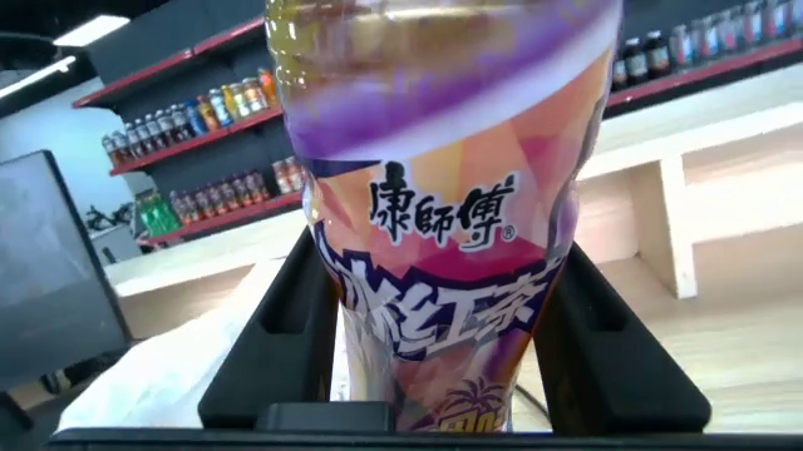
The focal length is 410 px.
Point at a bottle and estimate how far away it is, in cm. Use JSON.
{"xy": [634, 55], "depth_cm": 158.3}
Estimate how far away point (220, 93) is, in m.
1.877
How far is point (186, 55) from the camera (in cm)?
177.9
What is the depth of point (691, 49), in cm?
152.3
